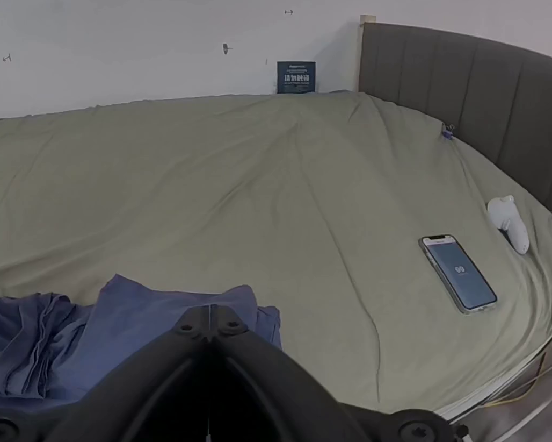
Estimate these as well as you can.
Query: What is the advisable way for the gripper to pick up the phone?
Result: Gently, by its side edges.
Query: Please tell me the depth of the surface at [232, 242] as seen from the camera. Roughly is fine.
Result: roughly 426 mm
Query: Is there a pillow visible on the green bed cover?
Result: No, there is not.
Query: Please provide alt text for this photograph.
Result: A robotic gripper is positioned over a bed with a green cover, on which several items rest.
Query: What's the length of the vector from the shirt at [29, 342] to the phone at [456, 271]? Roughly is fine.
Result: roughly 543 mm
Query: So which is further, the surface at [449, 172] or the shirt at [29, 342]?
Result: the surface at [449, 172]
